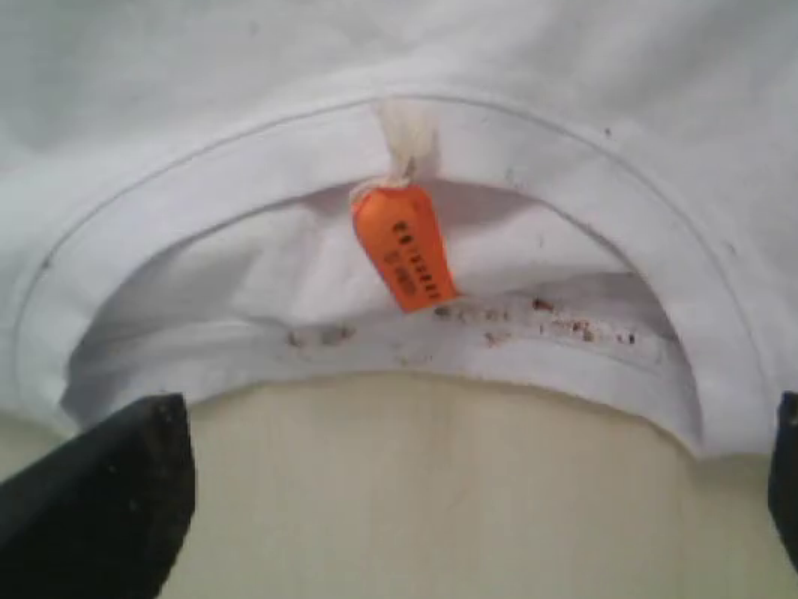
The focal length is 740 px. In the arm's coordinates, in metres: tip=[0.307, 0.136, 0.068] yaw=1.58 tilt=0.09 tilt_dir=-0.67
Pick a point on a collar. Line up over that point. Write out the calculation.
Collar: at (452, 149)
Going straight down, the gripper lands at: (502, 232)
Gap right in the image ≈ -0.014 m
Gap up in the image ≈ 0.023 m
Image right, in the arm's axes = (cos(yaw), sin(yaw)) = (cos(1.58), sin(1.58)) = (-0.009, 1.000)
Image up, in the arm's axes = (-sin(yaw), cos(yaw)) = (-1.000, -0.009)
Move = gap right * image right + gap up * image up = -0.014 * (-0.009, 1.000) + 0.023 * (-1.000, -0.009) = (-0.023, -0.014) m
Goal = tip + move = (0.307, 0.136) + (-0.023, -0.014) = (0.284, 0.122) m
Length of the move = sqrt((-0.023)^2 + (-0.014)^2) = 0.027 m
Already lined up (within 0.02 m)? 0.027 >= 0.02, so no
